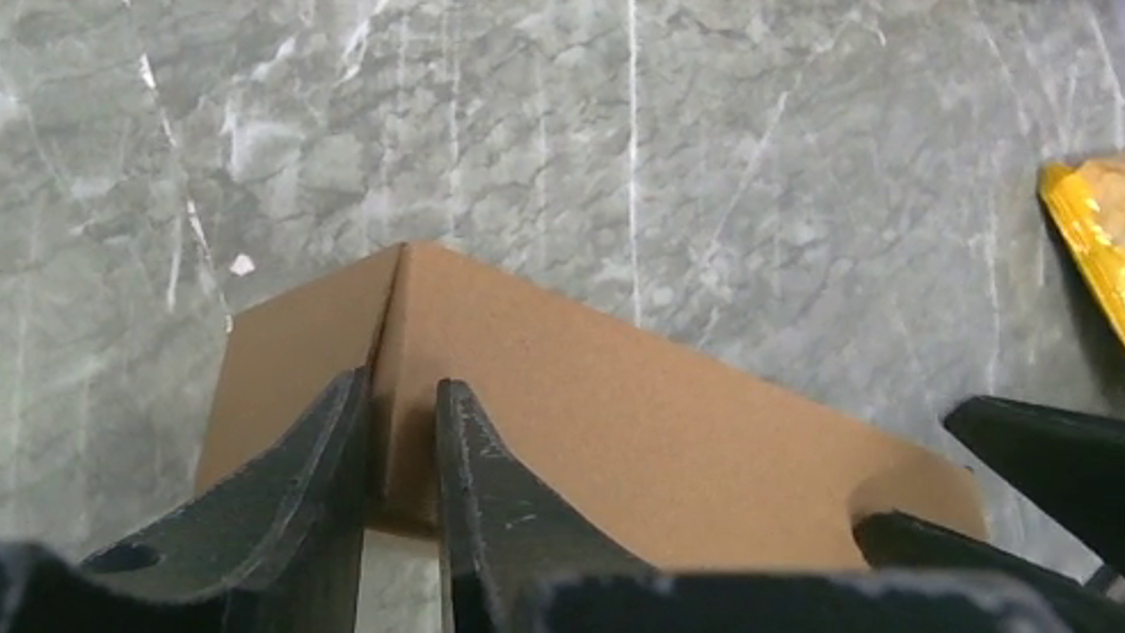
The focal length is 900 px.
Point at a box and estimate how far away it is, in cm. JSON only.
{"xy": [693, 458], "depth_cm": 18.3}
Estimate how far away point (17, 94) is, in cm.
21.9
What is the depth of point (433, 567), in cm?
25.6
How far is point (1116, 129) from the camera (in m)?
0.522
